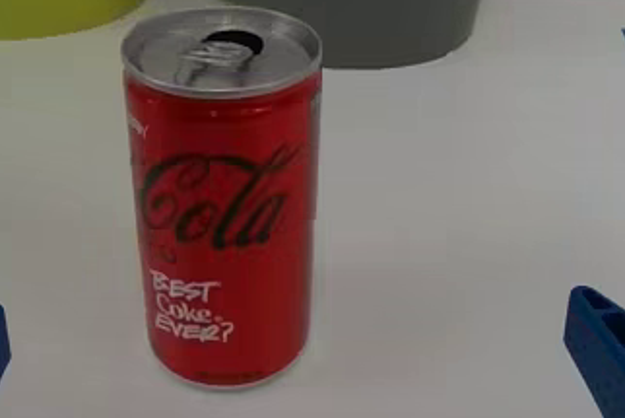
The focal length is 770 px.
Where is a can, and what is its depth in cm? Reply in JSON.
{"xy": [222, 131], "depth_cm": 18.0}
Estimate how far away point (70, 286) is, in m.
0.268
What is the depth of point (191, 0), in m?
0.517
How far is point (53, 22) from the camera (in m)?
0.454
